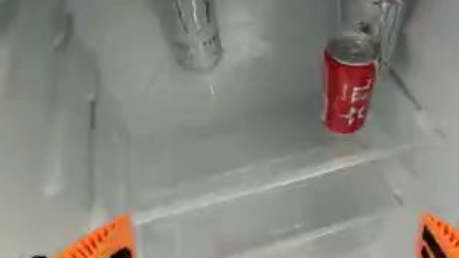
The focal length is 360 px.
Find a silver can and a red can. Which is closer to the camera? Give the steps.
Silver can: pixel (191, 23), depth ≈ 43.6 cm
Red can: pixel (350, 53), depth ≈ 35.3 cm
Depths: 35.3 < 43.6
Answer: red can
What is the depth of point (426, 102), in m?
0.431
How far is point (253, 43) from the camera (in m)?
0.558
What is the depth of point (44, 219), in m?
0.275
